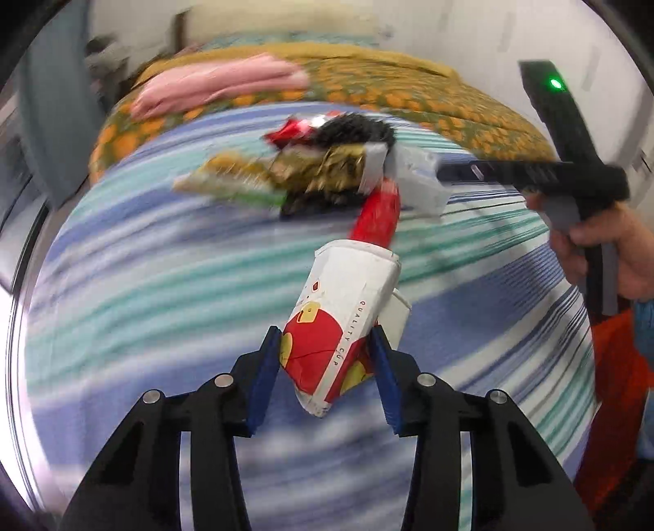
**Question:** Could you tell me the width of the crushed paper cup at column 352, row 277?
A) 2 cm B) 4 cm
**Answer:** B

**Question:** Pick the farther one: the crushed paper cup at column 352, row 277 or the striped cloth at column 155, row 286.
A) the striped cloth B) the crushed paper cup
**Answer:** A

